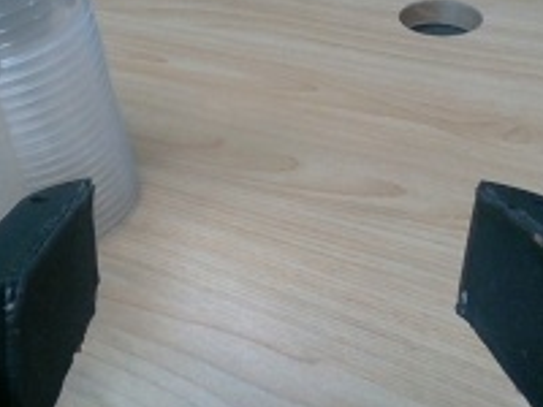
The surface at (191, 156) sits 29.1 centimeters from the camera.
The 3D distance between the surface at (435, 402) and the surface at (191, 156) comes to 15.9 centimeters.
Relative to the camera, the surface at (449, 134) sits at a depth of 29.3 centimeters.
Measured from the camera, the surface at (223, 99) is 32.6 centimeters away.
